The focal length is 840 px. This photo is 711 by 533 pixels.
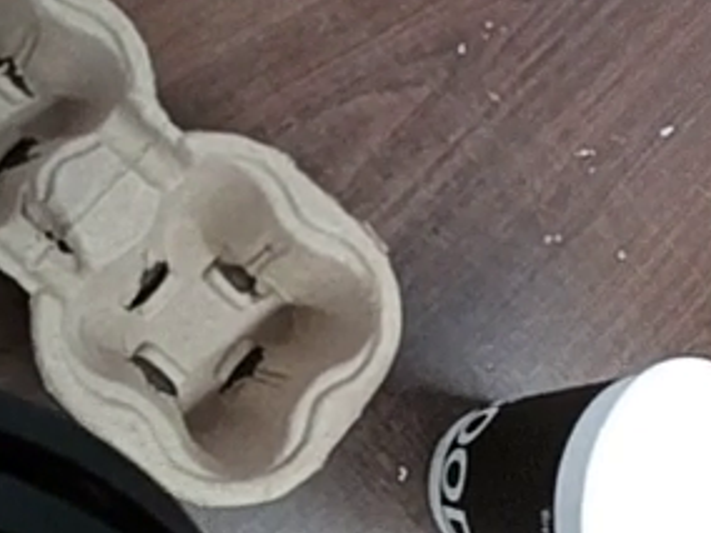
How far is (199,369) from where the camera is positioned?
0.953ft

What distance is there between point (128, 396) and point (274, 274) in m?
0.073

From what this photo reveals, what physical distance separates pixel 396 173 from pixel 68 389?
16.3 cm

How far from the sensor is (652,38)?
0.419m

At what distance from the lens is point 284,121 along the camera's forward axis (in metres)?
0.321

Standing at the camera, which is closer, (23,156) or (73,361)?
(73,361)

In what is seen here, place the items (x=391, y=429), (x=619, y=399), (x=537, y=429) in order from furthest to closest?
(x=391, y=429), (x=537, y=429), (x=619, y=399)

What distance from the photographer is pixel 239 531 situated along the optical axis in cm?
28.9

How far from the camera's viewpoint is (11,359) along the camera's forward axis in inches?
10.44

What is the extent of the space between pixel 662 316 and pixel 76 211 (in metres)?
0.279

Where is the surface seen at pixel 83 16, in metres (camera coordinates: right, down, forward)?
(-0.085, -0.081, 0.251)

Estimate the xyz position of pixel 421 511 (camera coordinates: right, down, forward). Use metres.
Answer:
(0.028, 0.096, 0.322)

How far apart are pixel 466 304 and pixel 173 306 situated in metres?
0.121

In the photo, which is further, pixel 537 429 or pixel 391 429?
pixel 391 429

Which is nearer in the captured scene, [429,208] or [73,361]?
[73,361]

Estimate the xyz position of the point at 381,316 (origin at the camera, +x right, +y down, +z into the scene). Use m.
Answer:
(0.009, 0.016, 0.277)

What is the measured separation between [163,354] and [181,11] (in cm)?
13.2

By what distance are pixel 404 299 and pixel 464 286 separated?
0.029 m

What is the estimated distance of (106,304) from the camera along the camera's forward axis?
26.3 centimetres

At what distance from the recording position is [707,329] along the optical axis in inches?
15.90

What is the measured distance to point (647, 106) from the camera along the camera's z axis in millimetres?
408

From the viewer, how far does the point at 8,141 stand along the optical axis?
0.270 m

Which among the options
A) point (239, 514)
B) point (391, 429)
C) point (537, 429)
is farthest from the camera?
point (391, 429)
